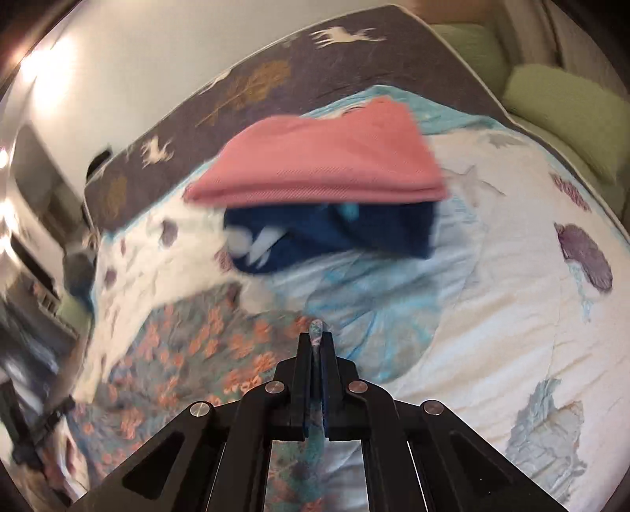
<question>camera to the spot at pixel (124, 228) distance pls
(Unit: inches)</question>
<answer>About 35.1 inches.</answer>
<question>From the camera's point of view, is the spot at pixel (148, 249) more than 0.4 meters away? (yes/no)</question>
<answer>Yes.</answer>
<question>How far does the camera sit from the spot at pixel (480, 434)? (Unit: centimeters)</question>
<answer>About 9.2 centimeters.</answer>
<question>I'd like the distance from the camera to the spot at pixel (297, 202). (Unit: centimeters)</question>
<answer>About 16.7 centimeters.</answer>
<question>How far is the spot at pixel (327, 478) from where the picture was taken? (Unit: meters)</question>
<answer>About 0.097 meters.</answer>
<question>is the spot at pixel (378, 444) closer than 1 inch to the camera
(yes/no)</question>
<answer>No.</answer>
